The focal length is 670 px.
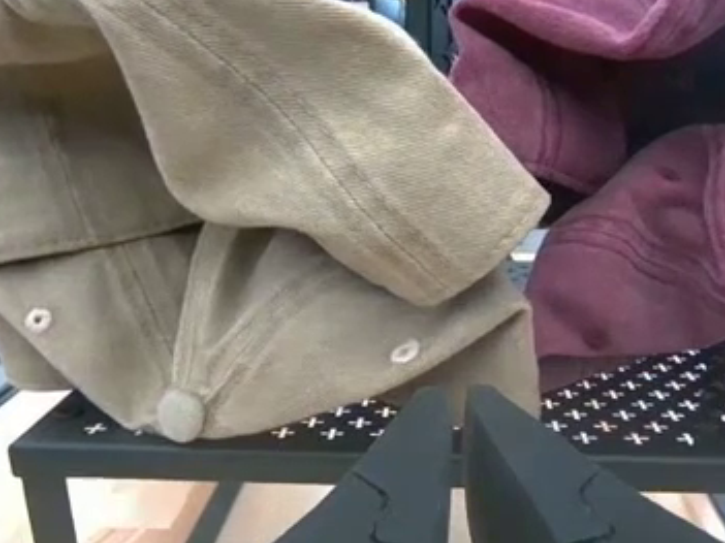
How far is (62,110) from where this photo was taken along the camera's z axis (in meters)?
0.238

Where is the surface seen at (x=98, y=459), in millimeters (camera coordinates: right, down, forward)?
(-91, 65, 233)

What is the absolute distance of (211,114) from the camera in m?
0.183

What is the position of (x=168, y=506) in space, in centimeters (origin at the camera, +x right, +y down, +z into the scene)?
(-11.8, 14.4, 40.9)

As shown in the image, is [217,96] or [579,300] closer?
[217,96]

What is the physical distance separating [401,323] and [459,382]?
2.9 cm

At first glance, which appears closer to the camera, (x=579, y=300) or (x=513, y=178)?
(x=513, y=178)

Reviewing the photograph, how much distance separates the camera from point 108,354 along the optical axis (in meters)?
0.237

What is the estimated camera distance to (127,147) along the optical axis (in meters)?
0.248

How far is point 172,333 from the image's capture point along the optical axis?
9.71 inches

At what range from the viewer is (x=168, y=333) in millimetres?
247

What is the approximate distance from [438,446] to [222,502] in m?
0.363

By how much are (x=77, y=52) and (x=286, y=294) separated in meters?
0.099

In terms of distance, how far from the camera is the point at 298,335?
21.6 centimetres

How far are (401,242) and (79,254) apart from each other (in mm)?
125

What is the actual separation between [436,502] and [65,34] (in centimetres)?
19.2

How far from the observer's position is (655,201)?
0.249 m

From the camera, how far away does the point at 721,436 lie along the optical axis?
223 millimetres

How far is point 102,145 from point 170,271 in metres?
0.050

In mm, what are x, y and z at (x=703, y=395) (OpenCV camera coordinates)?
(133, 48, 251)
